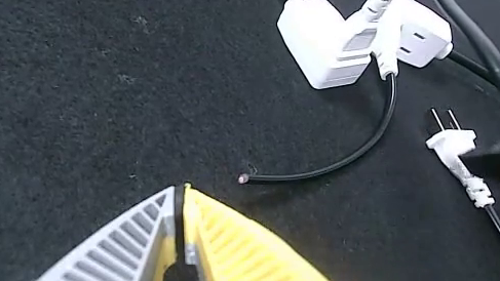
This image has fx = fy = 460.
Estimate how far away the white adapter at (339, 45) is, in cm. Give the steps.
Physical size ≈ 4.1 cm
Endpoints: (334, 7), (345, 84)
Size in the image = √((345 − 334)² + (84 − 7)²) = 78 px
Depth = focal length × physical size ÷ size in the image = 460 × 4.1 ÷ 78 = 24.2 cm
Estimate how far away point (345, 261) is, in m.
0.183
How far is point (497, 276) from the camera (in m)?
0.204
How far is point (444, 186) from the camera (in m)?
0.226
